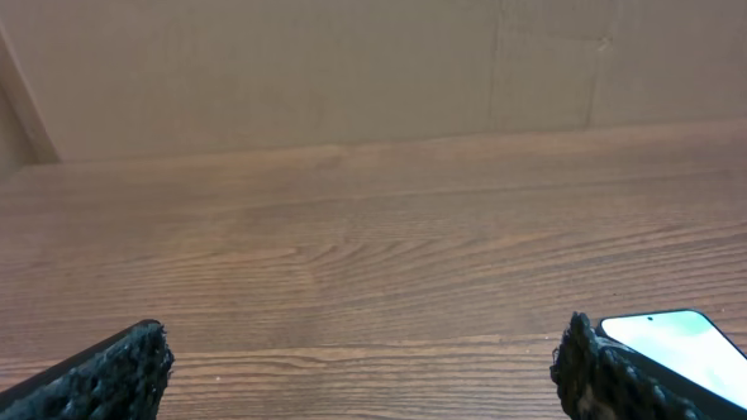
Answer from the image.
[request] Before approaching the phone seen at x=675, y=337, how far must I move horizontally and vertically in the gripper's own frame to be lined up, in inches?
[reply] right by 8.0 in / down by 5.1 in
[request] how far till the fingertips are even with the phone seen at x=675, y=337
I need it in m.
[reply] 0.132 m
